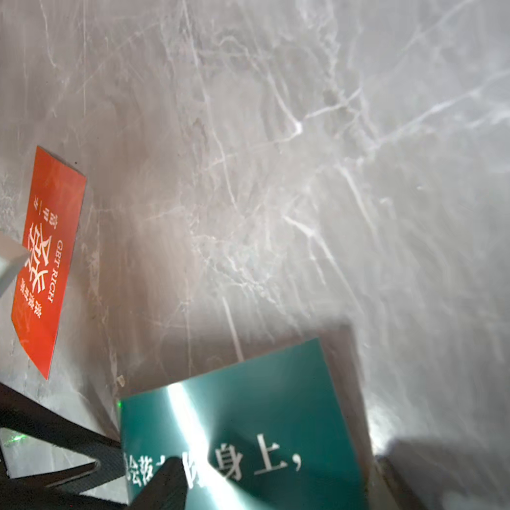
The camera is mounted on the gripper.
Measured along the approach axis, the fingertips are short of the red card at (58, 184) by 0.172 m.
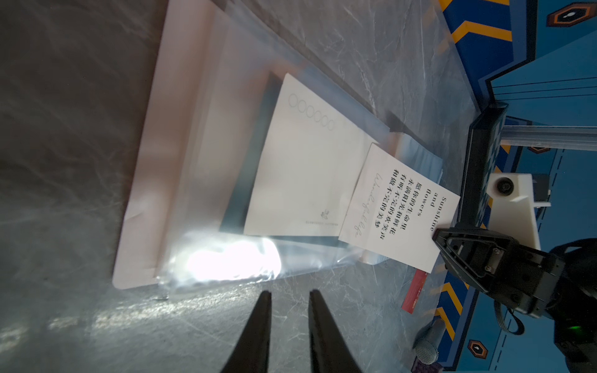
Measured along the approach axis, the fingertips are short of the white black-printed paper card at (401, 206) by 0.133 m.
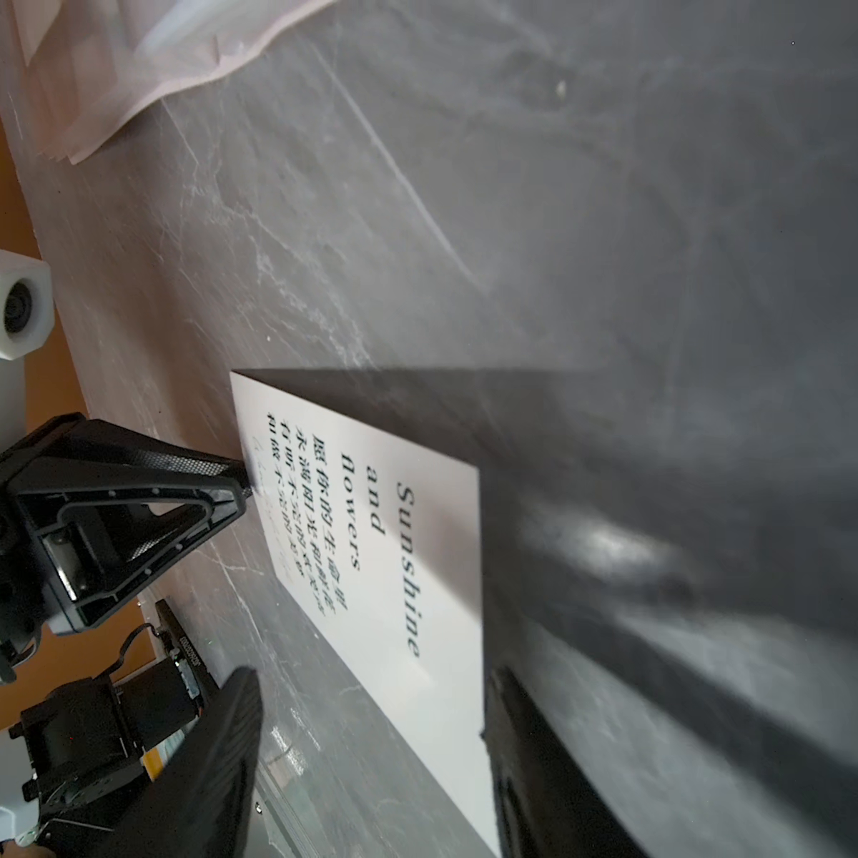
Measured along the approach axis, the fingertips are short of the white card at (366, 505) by 0.057 m.
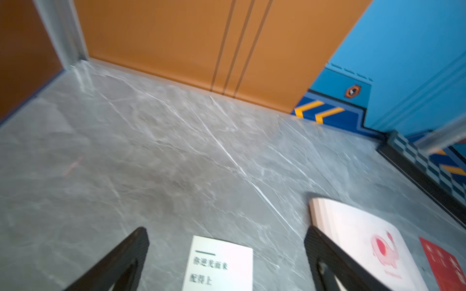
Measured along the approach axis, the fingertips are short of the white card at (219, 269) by 0.062 m.
